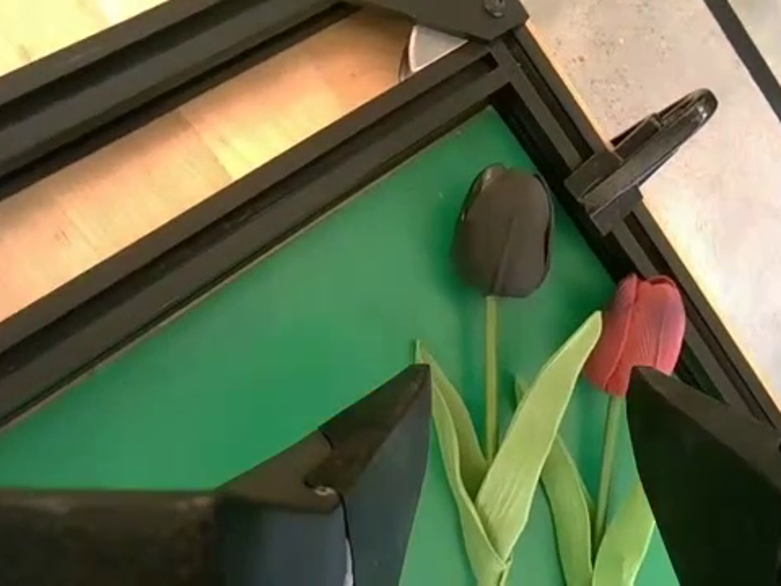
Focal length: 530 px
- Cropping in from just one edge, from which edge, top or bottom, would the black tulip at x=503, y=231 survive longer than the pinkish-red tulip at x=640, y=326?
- bottom
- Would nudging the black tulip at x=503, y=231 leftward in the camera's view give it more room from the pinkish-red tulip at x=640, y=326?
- yes
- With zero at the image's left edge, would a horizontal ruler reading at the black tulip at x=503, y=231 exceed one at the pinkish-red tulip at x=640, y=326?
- no
